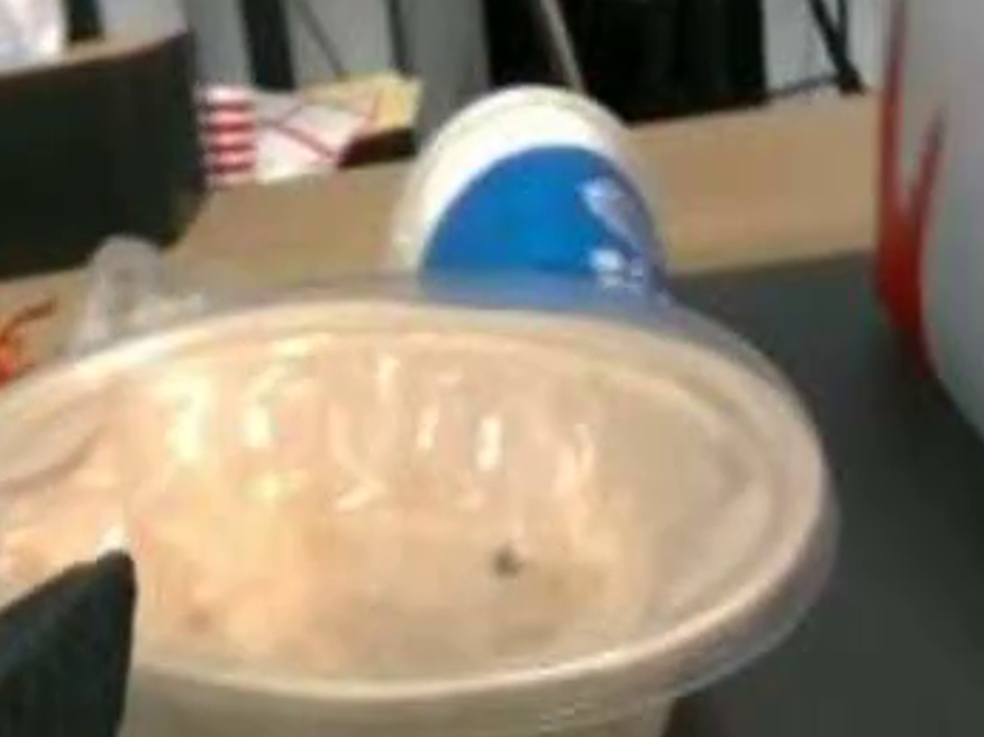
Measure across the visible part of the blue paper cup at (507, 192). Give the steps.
Actual span: about 7.3 cm
Edges: (407, 188), (642, 198)
Apparent span = sqrt((642 - 407)^2 + (198 - 188)^2) = 235 px
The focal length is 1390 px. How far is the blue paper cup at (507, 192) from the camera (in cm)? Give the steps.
Depth = focal length * actual span / apparent span = 1390 * 7.3 / 235 = 43.2 cm
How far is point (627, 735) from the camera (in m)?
0.256
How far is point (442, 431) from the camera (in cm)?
34.6
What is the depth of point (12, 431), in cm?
33.9
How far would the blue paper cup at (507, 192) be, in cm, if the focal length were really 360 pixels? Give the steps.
Depth = focal length * actual span / apparent span = 360 * 7.3 / 235 = 11.2 cm
